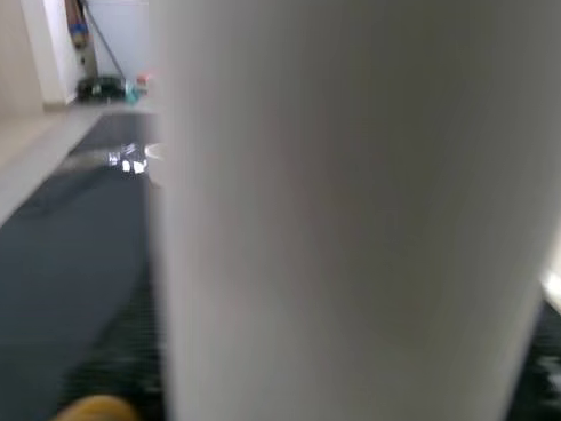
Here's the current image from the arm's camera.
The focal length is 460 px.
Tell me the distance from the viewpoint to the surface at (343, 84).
4 cm

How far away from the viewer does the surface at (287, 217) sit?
5 cm

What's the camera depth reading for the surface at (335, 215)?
5 cm

